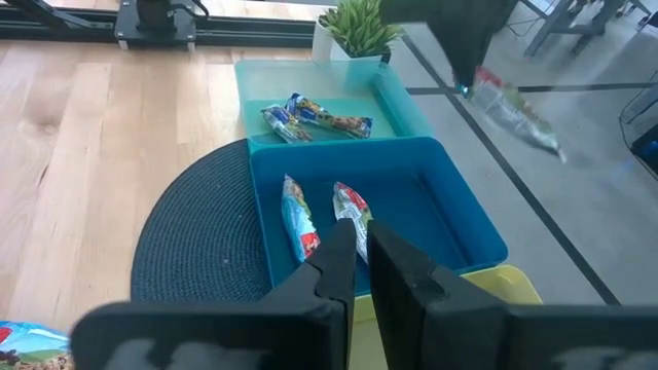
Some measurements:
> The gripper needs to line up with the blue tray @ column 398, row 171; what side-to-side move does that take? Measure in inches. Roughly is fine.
4 inches right
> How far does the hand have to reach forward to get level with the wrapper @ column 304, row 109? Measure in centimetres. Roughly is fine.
43 centimetres
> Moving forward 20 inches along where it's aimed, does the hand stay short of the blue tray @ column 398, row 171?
Nope
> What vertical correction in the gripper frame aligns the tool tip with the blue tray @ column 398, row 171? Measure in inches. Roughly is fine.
4 inches down
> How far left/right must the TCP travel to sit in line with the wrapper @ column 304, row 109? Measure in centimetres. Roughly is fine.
5 centimetres left
